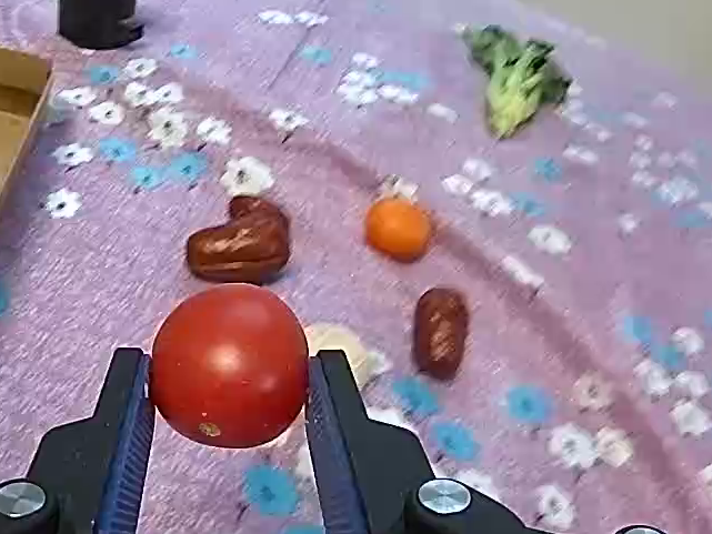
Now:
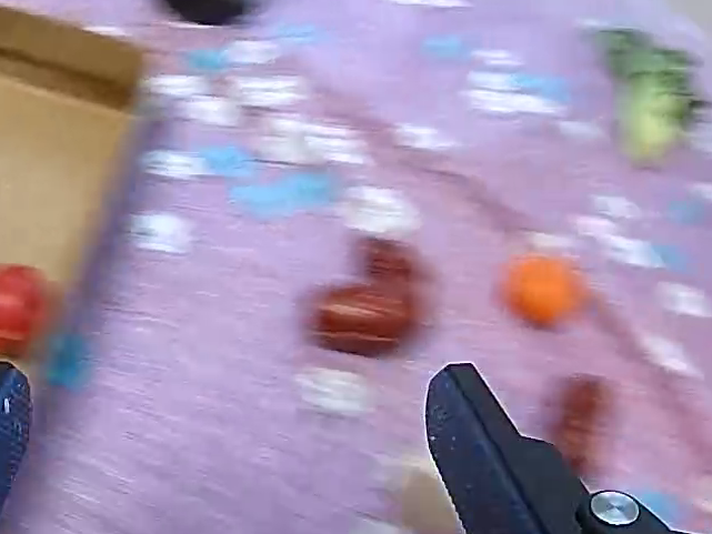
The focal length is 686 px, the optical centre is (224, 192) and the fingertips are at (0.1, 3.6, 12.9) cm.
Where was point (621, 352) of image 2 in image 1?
[485, 277]
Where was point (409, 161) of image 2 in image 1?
[282, 140]
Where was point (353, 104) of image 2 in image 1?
[232, 100]
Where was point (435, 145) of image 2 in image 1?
[306, 126]
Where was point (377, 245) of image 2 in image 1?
[247, 199]
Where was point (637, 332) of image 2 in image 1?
[495, 257]
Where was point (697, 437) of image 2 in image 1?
[570, 350]
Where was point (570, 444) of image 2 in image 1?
[433, 343]
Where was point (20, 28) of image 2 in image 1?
out of view
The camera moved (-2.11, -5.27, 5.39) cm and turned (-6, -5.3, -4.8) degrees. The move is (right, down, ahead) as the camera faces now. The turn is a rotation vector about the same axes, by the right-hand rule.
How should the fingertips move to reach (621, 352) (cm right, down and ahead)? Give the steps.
Same point in image 1: (485, 277)
Lens distortion: too large to triangulate
Depth ≈ 27.0 cm
Right of the camera ≈ 18.2 cm
Down from the camera ≈ 7.3 cm
Offset = (right, down, depth) - fingertips = (18.2, 7.3, 27.0) - (0.1, 3.6, 12.9) = (18.1, 3.7, 14.1) cm
Between the fingers? no
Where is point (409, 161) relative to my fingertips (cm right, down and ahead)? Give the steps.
Same point in image 1: (282, 140)
Lens distortion: small
Corrected for the turn = (282, 140) rotated by (6, 5.3, 4.8) degrees = (355, 74)
Shift in y = 74 - 161 = -87 px
Pixels from centre = 74 - 192 = -118 px
Depth = (focal length * move down - pixels from centre * move ahead) / shift = (686 * (-5.27) - (-118) * 5.39) / (-87) = (-3615.22 - (-636.02)) / (-87) = -2979.2 / (-87) = 34.2 cm
Right of the camera ≈ 9.5 cm
Down from the camera ≈ -1.6 cm
Offset = (right, down, depth) - fingertips = (9.5, -1.6, 34.2) - (0.1, 3.6, 12.9) = (9.4, -5.2, 21.3) cm
Between the fingers? no
